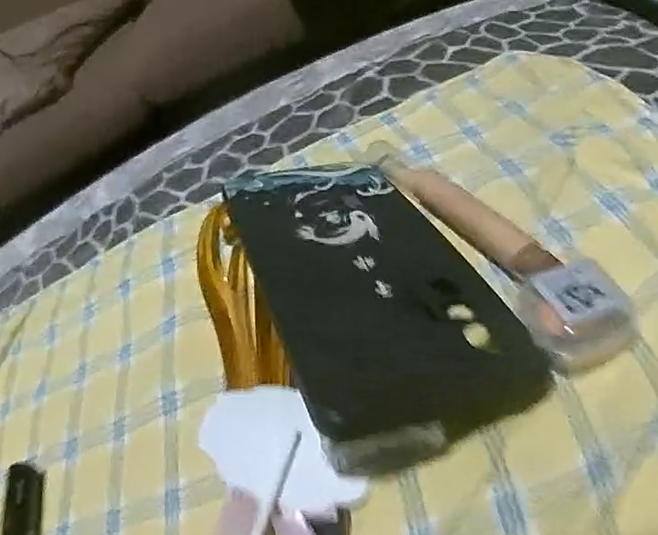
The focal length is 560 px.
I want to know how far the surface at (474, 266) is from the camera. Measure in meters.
0.208 m.
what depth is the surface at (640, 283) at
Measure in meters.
0.176 m.
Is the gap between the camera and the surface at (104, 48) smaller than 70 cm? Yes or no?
No.
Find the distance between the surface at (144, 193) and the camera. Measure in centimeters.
38.3 cm.
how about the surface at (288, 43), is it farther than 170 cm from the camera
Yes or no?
No.
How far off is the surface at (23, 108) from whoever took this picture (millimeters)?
827 mm.
